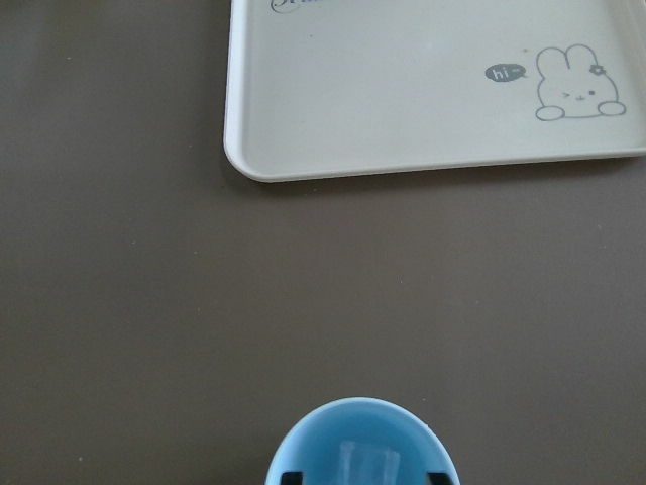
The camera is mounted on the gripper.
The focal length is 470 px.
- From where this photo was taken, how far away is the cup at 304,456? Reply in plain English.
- The cup at 304,456 lies at roughly 218 millimetres from the camera.
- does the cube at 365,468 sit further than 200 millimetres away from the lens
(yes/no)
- yes
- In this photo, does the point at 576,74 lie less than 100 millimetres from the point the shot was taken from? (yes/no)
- no
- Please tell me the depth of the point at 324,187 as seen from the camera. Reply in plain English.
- Relative to the camera, the point at 324,187 sits at a depth of 319 millimetres.
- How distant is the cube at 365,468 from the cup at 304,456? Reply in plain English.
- The distance from the cup at 304,456 to the cube at 365,468 is 39 millimetres.
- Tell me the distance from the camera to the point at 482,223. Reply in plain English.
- The point at 482,223 is at a depth of 300 millimetres.
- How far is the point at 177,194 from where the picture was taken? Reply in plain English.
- Measured from the camera, the point at 177,194 is 328 millimetres away.
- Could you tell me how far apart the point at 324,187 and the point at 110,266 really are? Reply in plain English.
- The distance from the point at 324,187 to the point at 110,266 is 153 millimetres.
